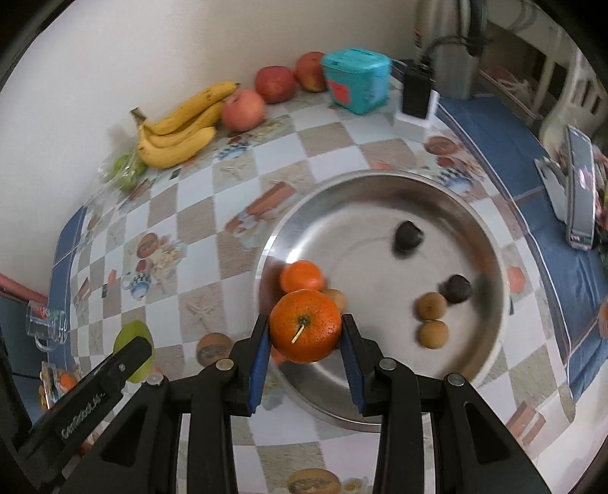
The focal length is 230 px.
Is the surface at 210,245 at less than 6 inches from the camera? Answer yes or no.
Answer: no
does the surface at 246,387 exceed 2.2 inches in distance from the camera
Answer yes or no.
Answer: yes
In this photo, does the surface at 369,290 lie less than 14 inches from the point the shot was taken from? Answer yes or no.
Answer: yes
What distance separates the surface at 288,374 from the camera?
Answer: 6.9 inches
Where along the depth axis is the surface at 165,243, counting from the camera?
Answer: 11.5 inches
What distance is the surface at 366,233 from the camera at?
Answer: 9.0 inches
